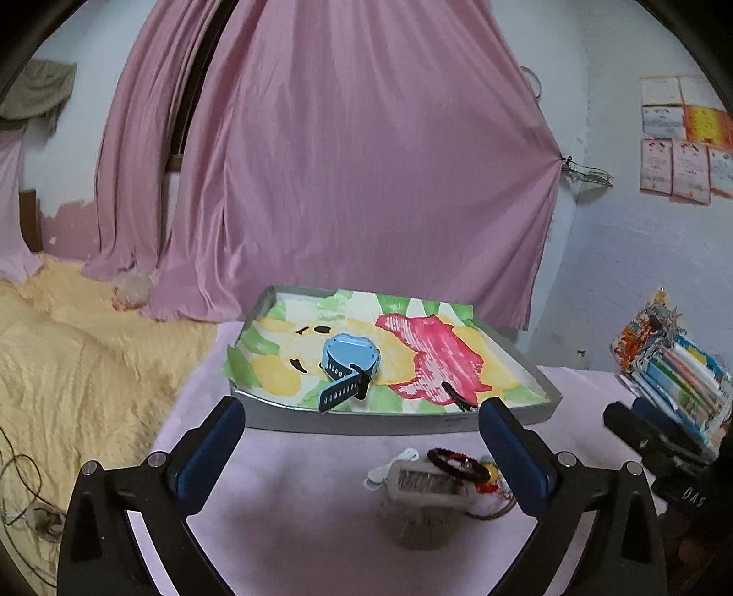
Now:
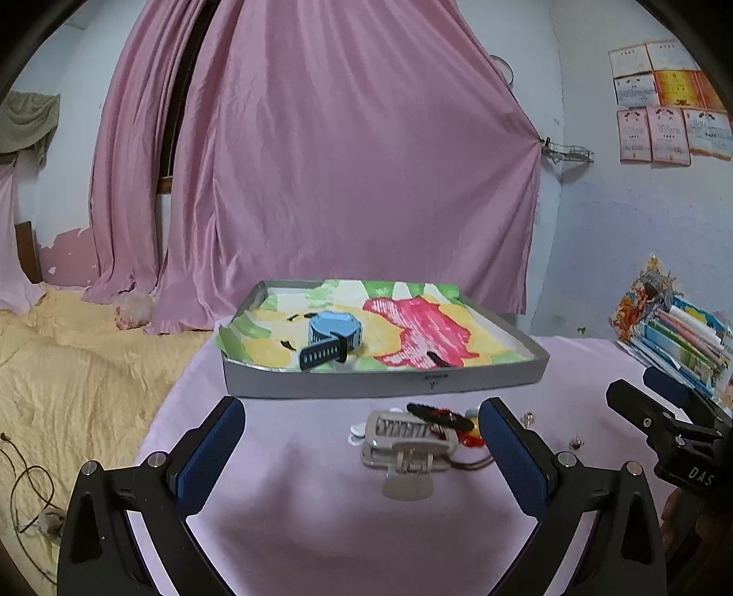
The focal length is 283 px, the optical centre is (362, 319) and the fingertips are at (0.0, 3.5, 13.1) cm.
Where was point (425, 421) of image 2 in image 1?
[445, 472]
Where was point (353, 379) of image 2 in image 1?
[372, 419]
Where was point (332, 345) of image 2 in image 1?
[353, 382]
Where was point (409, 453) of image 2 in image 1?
[429, 508]
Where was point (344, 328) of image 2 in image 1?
[363, 359]
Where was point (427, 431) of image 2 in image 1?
[446, 482]
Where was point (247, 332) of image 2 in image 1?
[255, 348]
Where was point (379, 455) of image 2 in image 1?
[397, 507]
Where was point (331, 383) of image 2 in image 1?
[348, 422]
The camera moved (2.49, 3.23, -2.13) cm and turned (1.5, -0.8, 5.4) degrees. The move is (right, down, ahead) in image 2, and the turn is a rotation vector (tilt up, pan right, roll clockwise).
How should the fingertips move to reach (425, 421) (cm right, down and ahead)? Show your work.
Match in image 1: (445, 472)
Lens distortion: too large to triangulate
Depth by eye ≈ 18.1 cm
Right of the camera ≈ 4.3 cm
Down from the camera ≈ 6.9 cm
Offset = (right, down, depth) − fingertips = (4.3, 6.9, 18.1) − (0.0, 3.5, 13.1) = (4.3, 3.4, 5.0) cm
Between the fingers? no
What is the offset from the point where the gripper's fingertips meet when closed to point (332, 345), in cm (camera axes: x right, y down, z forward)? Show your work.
Match in image 1: (353, 382)
Lens distortion: small
With the camera's turn undone = (353, 382) rotated by (-1.5, 0.8, -5.4) degrees = (363, 390)
Shift in y = 390 − 345 = 45 px
Pixels from centre = 390 − 319 = 71 px
Depth = (focal length × move down − pixels from centre × move ahead) ÷ shift = (283 × 3.23 − 71 × (-2.13)) ÷ 45 = (914.09 − (-151.23)) ÷ 45 = 1065.32 ÷ 45 = 23.7 cm
Right of the camera = (x − centre x) × depth ÷ focal length = (332 − 362) × 23.7 ÷ 283 = -2.5 cm
Down from the camera = (y − centre y) × depth ÷ focal length = (345 − 319) × 23.7 ÷ 283 = 2.2 cm
Offset = (right, down, depth) − fingertips = (-2.5, 2.2, 23.7) − (0.0, 3.5, 13.1) = (-2.5, -1.3, 10.6) cm
Between the fingers? no
